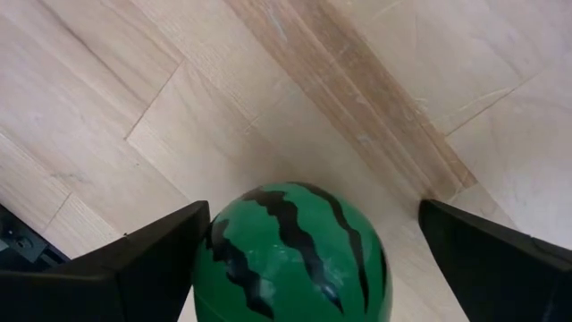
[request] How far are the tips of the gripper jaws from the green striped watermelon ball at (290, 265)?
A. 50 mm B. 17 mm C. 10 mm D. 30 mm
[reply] A
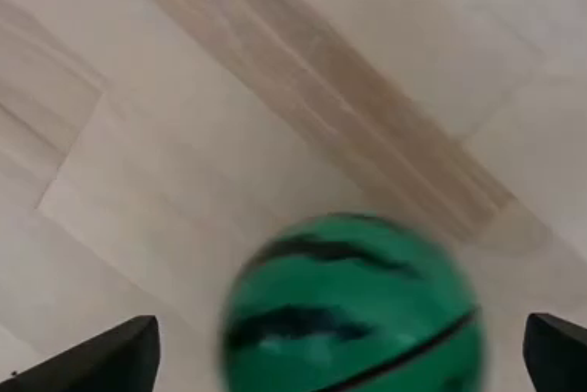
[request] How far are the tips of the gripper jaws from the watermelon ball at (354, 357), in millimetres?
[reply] 13 mm
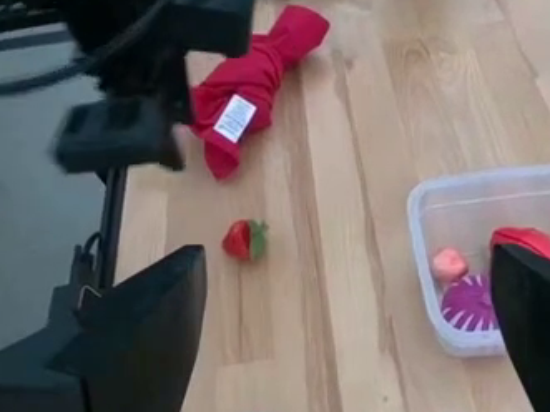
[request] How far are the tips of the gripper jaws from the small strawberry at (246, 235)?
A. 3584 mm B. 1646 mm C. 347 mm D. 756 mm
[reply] C
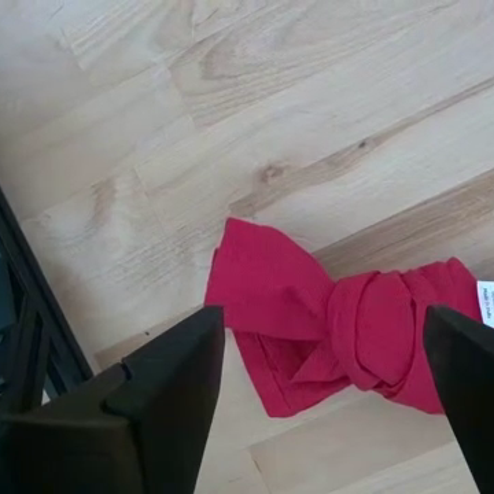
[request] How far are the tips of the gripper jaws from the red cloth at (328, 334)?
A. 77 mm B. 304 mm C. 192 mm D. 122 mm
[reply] D
